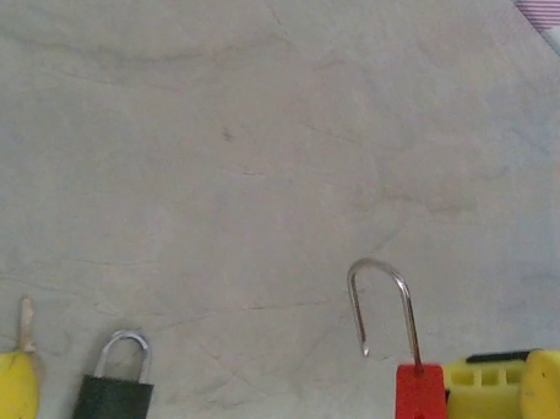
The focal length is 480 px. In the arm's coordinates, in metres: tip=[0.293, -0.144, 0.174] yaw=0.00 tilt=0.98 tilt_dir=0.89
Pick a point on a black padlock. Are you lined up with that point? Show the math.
Black padlock: at (110, 409)
Where the gripper would land if lowered straight down: (28, 346)
Error right in the picture ≈ 0.034 m
Error up in the picture ≈ -0.028 m
Picture right, in the arm's axes = (cos(yaw), sin(yaw)) = (cos(0.00), sin(0.00)) = (1.000, 0.000)
Picture up, in the arm's axes = (-sin(yaw), cos(yaw)) = (0.000, 1.000)
Move = error right * picture right + error up * picture up = 0.034 * (1.000, 0.000) + (-0.028) * (0.000, 1.000) = (0.034, -0.028) m
Target = tip + move = (0.293, -0.144) + (0.034, -0.028) = (0.327, -0.172) m
Length of the move = sqrt(0.034^2 + (-0.028)^2) = 0.044 m
Lined up (within 0.02 m)? 0.044 >= 0.02, so no
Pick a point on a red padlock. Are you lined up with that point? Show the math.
Red padlock: at (420, 393)
Where the gripper would land if lowered straight down: (28, 346)
Error right in the picture ≈ 0.131 m
Error up in the picture ≈ -0.022 m
Picture right, in the arm's axes = (cos(yaw), sin(yaw)) = (cos(0.00), sin(0.00)) = (1.000, 0.000)
Picture up, in the arm's axes = (-sin(yaw), cos(yaw)) = (0.000, 1.000)
Move = error right * picture right + error up * picture up = 0.131 * (1.000, 0.000) + (-0.022) * (0.000, 1.000) = (0.131, -0.022) m
Target = tip + move = (0.293, -0.144) + (0.131, -0.022) = (0.424, -0.166) m
Length of the move = sqrt(0.131^2 + (-0.022)^2) = 0.133 m
Lined up (within 0.02 m)? 0.133 >= 0.02, so no
